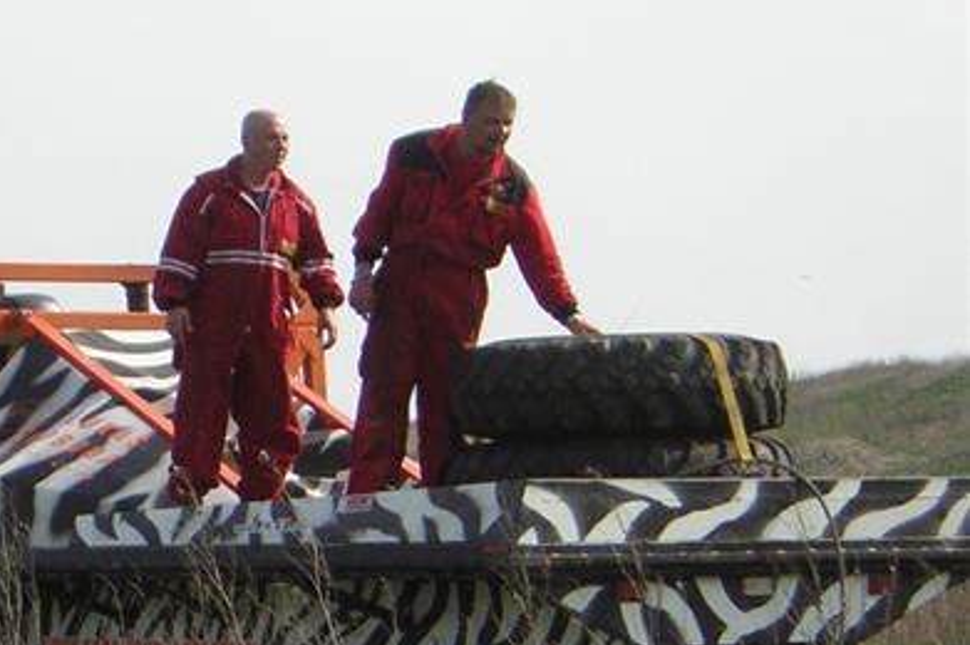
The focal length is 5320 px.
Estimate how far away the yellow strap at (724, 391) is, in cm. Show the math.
Endpoints: (707, 334), (749, 462)
True size ≈ 41.5 cm
Size in the image = sqrt((749 - 707)^2 + (462 - 334)^2) = 135 px
Distance = focal length * true size / size in the image = 5320 * 41.5 / 135 = 1635.4 cm
